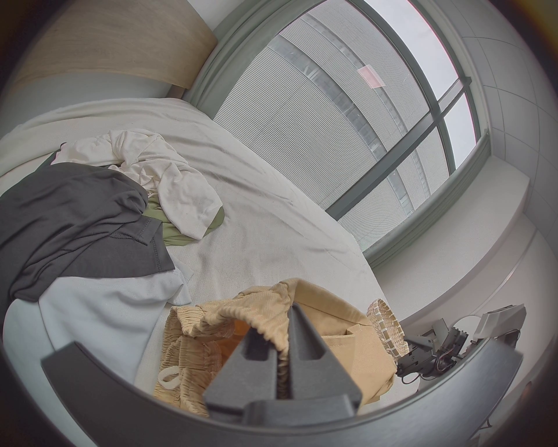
[request] the depth at point column 241, row 271? Round it. Say it as you would aloud.
[reply] twenty-eight centimetres
[request] Of point column 223, row 191 and point column 280, row 192, is the latter farther from the camera? (yes/no)
[reply] yes
[request] As seen in the photo, which lies farther from the camera: point column 230, row 200 or point column 400, row 236?
[reply] point column 400, row 236
[request] Less than 200 centimetres from the camera: is that where point column 393, row 185 is? (yes/no)
[reply] yes
[request] Give me the depth of point column 369, row 259. Round it. Say it as you would aloud.
[reply] one hundred sixty-four centimetres
[request] How far apart, point to point, are point column 280, row 192 and point column 230, row 200? Round it. Say it as you would aloud.
[reply] forty centimetres
